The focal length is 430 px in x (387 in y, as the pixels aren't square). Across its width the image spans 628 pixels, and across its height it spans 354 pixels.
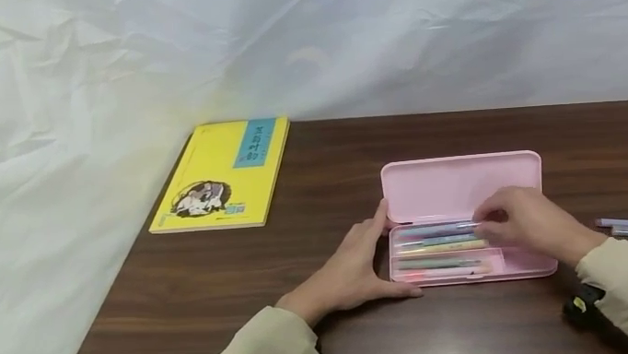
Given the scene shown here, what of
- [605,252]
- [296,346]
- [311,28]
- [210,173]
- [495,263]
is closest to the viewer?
[605,252]

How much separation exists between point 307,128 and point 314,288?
0.39 m

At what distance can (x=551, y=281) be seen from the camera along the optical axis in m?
0.45

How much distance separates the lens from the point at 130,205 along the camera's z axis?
26.60 inches

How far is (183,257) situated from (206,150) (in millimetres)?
214

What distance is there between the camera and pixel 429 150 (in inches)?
26.23

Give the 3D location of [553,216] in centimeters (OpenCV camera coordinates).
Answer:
(24.6, 4.6, 40.2)

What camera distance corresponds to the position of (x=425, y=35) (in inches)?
22.54

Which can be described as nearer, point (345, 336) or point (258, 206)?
point (345, 336)

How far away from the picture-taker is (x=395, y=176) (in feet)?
1.76

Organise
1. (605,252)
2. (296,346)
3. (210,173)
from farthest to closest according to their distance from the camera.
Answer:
(210,173)
(296,346)
(605,252)

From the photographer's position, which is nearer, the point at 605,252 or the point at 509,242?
the point at 605,252

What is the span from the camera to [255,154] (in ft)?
2.39

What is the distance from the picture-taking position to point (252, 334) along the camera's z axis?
1.468ft

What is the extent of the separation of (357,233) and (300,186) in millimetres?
185

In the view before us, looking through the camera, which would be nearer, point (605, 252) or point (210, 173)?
point (605, 252)

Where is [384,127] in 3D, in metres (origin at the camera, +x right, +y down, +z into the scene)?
(0.122, -0.096, 0.741)

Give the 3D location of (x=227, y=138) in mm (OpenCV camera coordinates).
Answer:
(-140, -73, 774)

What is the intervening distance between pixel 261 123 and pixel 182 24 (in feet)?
0.72

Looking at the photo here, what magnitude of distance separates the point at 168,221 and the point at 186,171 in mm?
106

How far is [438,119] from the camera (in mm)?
723

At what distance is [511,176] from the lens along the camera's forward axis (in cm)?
49.8

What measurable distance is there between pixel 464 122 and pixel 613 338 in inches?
16.92
